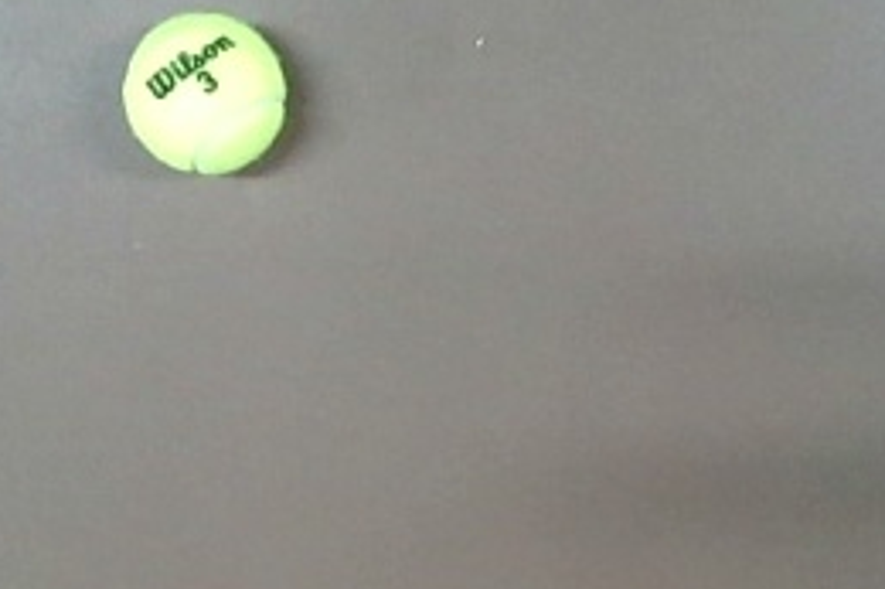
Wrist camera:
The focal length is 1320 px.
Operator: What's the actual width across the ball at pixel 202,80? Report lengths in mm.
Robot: 68
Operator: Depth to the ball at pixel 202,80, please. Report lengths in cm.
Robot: 54.3
